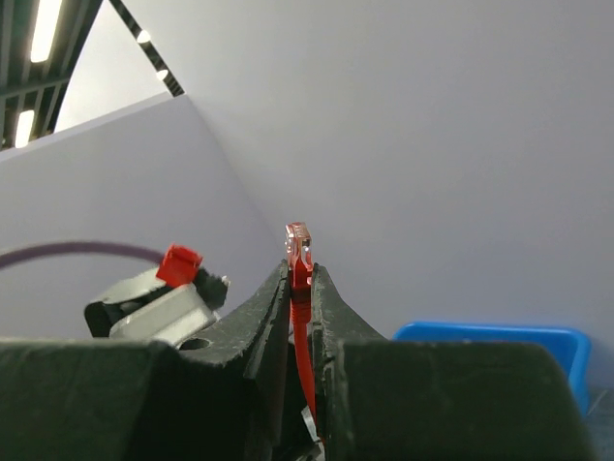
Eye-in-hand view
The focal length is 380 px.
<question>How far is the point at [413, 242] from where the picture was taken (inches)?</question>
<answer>~31.0 inches</answer>
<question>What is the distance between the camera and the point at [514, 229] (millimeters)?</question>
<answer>~630 millimeters</answer>
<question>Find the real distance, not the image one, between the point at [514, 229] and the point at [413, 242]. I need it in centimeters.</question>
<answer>~20.6 centimeters</answer>
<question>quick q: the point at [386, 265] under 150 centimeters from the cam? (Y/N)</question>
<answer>Y</answer>
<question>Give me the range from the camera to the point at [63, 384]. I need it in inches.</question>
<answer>~1.3 inches</answer>
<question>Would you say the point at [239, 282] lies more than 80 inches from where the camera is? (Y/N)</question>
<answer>N</answer>
